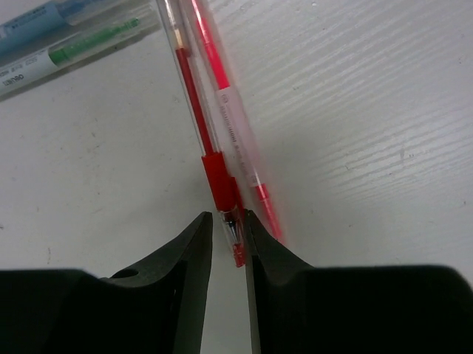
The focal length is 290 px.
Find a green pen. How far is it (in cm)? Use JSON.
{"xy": [127, 26], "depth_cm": 13.1}
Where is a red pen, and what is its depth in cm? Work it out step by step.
Pixel: (232, 110)
Edges: (225, 123), (246, 116)
Size in the image = √((246 - 225)² + (123 - 116)²) = 22 px
Physical size ≈ 1.1 cm
Depth = focal length · physical size / size in the image = 290 · 1.1 / 22 = 14.5 cm
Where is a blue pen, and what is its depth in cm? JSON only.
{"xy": [56, 14], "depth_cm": 12.6}
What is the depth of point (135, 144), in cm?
15.2
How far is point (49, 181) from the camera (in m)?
0.167
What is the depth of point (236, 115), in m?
0.140
